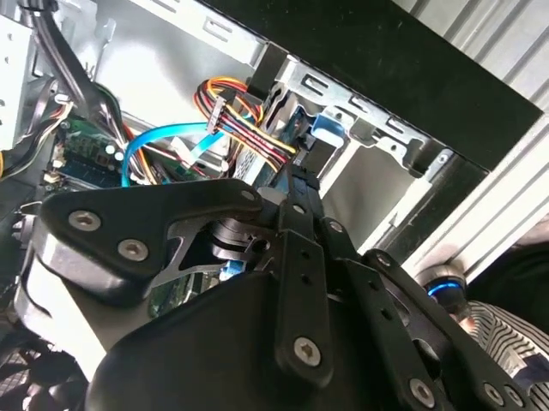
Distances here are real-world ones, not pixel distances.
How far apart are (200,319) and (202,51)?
0.919 feet

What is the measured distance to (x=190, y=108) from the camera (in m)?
0.320

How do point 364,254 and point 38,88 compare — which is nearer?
point 364,254

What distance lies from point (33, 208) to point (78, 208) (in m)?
0.311

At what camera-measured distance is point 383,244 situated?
199mm

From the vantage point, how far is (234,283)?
0.080 metres

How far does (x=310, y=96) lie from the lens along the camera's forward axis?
6.04 inches

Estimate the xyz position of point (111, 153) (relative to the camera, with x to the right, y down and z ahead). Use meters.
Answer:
(-0.151, -0.047, 0.317)

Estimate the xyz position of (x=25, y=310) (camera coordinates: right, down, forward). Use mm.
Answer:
(-57, 24, 77)

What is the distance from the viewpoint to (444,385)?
8.7cm

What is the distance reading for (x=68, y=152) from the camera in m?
0.316

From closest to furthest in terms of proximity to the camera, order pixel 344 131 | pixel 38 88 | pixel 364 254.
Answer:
1. pixel 364 254
2. pixel 344 131
3. pixel 38 88

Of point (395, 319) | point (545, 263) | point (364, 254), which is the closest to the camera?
point (395, 319)

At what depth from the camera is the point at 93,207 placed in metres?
0.076

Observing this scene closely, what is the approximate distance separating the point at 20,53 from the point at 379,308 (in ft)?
0.558

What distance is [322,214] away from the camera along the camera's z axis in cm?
13.3

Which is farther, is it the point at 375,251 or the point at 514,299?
the point at 514,299

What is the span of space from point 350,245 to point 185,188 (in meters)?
0.059

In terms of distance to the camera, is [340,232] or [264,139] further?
[264,139]

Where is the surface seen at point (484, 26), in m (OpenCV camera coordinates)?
(0.188, -0.159, 0.299)

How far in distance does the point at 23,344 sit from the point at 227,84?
349mm

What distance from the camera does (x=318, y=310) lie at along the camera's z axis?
0.244ft

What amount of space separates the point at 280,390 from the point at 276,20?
12.6 centimetres
